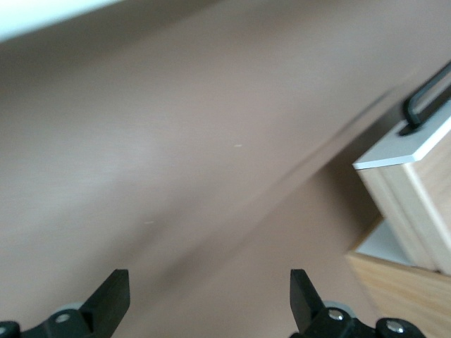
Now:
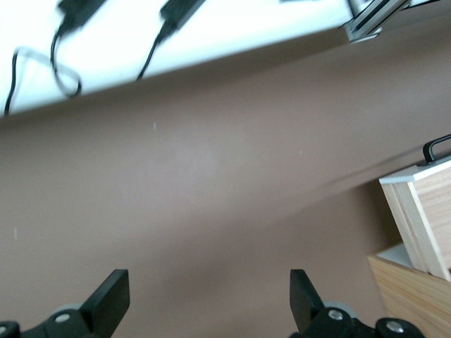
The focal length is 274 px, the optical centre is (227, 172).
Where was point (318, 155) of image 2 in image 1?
[263, 145]
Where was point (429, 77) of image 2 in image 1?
[363, 18]
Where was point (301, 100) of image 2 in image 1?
[221, 71]
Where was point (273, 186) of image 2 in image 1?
[212, 205]
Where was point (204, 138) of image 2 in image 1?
[82, 161]
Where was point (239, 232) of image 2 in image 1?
[179, 288]
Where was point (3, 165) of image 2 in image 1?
out of view
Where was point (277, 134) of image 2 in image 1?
[200, 127]
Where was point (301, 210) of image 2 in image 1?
[258, 226]
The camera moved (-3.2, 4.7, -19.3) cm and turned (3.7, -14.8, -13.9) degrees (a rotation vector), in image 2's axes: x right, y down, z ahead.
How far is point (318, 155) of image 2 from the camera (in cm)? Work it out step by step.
Same point in image 1: (263, 145)
Lens distortion: small
Without the rotation = (263, 145) rotated by (-3.7, 14.8, 13.9) degrees = (342, 180)
Shift in y = 180 − 155 = 25 px
Pixels from centre = 180 − 172 = 8 px
Depth = (focal length × move down − pixels from centre × move ahead) ÷ shift = (274 × 4.7 − 8 × (-19.3)) ÷ 25 = (1287.8 − (-154.4)) ÷ 25 = 1442.2 ÷ 25 = 57.7 cm
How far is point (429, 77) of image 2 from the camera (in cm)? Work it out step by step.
Same point in image 1: (363, 18)
Lens distortion: small
Without the rotation = (363, 18) rotated by (-3.7, 14.8, 13.9) degrees = (499, 64)
Shift in x = 499 − 429 = 70 px
Pixels from centre = 499 − 227 = 272 px
Depth = (focal length × move right − pixels from centre × move ahead) ÷ shift = (274 × (-3.2) − 272 × (-19.3)) ÷ 70 = (-876.8 − (-5249.6)) ÷ 70 = 4372.8 ÷ 70 = 62.5 cm
